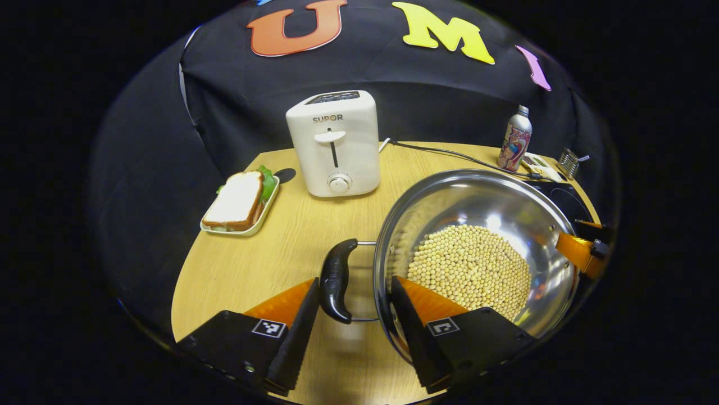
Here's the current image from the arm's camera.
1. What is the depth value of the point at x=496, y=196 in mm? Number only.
186
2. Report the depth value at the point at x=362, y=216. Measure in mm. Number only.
247
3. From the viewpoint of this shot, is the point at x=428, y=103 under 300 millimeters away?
no
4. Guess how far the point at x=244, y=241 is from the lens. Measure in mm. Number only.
220
